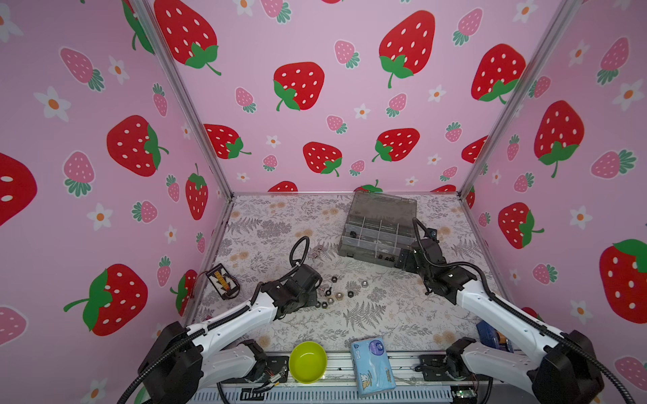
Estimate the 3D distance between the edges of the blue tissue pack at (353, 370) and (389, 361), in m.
0.106
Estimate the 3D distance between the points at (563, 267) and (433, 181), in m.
0.607
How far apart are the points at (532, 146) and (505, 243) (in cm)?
35.9
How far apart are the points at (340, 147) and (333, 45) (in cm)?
38.0
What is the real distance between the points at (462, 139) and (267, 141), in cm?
83.3
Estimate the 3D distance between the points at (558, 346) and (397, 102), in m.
0.839
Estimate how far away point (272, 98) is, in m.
0.909
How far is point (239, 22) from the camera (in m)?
0.753
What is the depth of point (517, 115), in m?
0.920
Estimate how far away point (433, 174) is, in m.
1.186
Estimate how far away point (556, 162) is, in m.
0.745
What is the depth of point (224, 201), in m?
1.258
